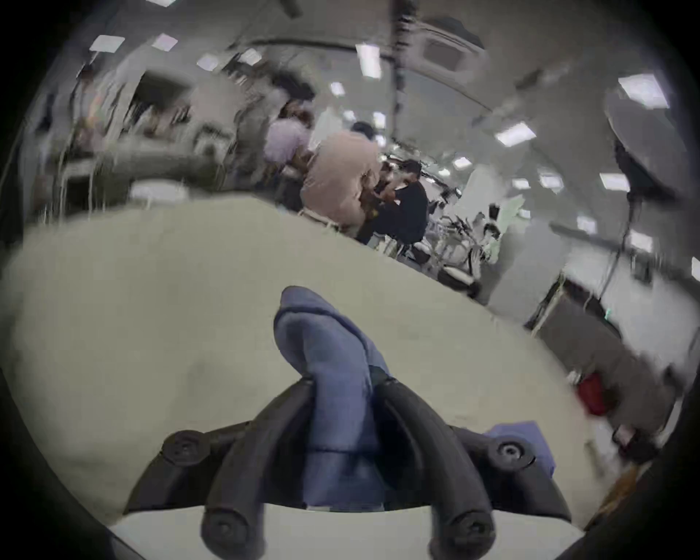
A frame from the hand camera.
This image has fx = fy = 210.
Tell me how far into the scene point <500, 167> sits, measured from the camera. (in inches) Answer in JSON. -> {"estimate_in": 171.4}
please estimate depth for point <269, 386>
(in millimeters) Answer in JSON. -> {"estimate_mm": 207}
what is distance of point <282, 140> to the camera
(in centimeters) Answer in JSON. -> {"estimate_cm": 128.3}
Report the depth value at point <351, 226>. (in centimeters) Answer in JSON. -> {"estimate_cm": 148.7}
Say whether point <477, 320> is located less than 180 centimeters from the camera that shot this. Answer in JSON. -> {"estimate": true}
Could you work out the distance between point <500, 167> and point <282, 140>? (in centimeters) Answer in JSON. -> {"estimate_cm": 611.4}
